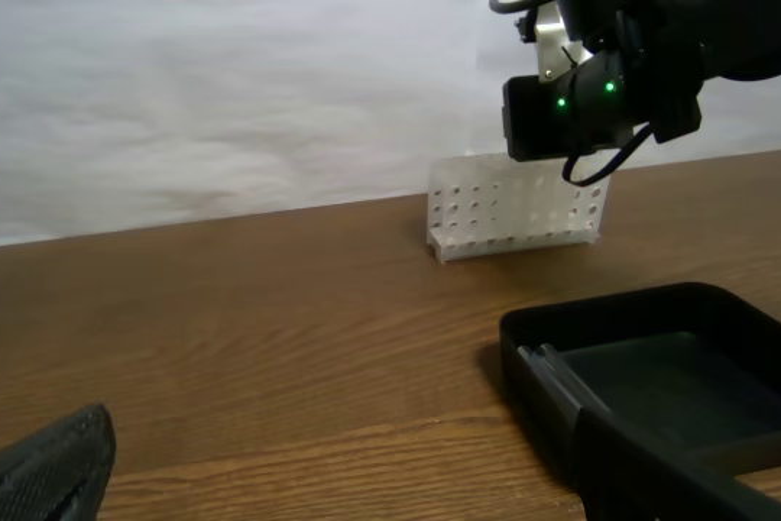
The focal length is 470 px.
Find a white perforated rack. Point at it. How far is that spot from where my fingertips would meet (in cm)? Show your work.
Where the fingertips would meet: at (340, 435), depth ≈ 9.7 cm
White perforated rack: at (504, 203), depth ≈ 47.4 cm
Forward = object depth - fingertip depth = 47.4 - 9.7 = 37.7 cm
Right of the fingertips ≈ 16.6 cm
Down from the fingertips ≈ -9.6 cm
Total distance = sqrt(forward^2 + right^2 + down^2) = sqrt(37.7^2 + 16.6^2 + (-9.6)^2) = 42.3 cm
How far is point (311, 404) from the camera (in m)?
0.334
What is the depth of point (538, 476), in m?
0.273
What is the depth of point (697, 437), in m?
0.289
